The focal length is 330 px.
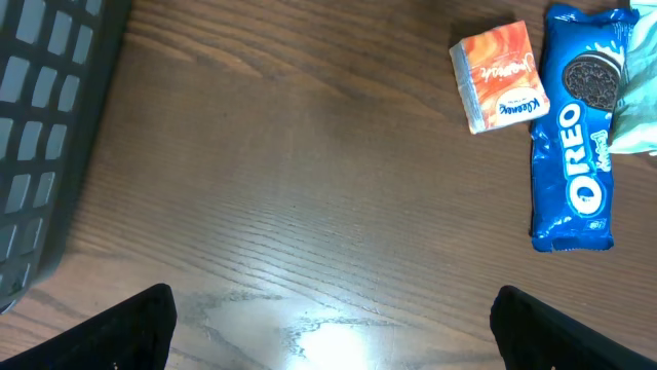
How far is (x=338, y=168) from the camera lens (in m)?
0.289

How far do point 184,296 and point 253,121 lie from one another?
16.9 centimetres

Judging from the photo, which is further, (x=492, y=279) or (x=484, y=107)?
(x=492, y=279)

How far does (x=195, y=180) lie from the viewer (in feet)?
0.965

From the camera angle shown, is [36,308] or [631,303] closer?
[631,303]

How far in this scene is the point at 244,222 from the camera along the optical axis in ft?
0.967

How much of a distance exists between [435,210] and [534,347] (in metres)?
0.217

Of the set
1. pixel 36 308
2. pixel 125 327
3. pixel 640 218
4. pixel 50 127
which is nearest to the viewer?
pixel 125 327

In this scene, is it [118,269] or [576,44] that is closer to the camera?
[576,44]

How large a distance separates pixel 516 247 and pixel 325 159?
182 millimetres

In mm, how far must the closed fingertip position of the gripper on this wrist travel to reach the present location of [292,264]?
206

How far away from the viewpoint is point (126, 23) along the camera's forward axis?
0.946 ft

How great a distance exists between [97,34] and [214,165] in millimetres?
135

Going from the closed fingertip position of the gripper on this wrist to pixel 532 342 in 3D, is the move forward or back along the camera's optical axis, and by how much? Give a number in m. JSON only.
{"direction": "back", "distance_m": 0.019}

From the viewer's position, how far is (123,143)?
0.966 feet

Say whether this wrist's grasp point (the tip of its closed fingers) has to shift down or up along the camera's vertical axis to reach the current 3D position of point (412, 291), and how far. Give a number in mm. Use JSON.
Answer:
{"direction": "down", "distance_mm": 59}

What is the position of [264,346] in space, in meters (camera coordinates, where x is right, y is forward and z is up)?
(-0.061, 0.300, -0.145)

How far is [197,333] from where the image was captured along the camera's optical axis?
30.2 centimetres

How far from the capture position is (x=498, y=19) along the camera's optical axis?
0.906 ft

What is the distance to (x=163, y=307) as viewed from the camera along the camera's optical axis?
0.298 feet

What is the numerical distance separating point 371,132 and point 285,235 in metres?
0.117

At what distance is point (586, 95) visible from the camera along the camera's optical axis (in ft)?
0.803

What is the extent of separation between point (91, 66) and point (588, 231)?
418mm

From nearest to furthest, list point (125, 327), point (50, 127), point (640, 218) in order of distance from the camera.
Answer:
point (125, 327), point (50, 127), point (640, 218)

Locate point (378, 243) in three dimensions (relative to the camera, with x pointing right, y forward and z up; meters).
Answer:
(0.041, 0.291, -0.050)

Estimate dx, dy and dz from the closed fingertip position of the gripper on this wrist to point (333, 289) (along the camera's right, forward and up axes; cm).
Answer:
(0.2, 20.0, -5.8)

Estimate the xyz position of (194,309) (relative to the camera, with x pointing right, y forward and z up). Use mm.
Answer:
(-124, 301, -112)
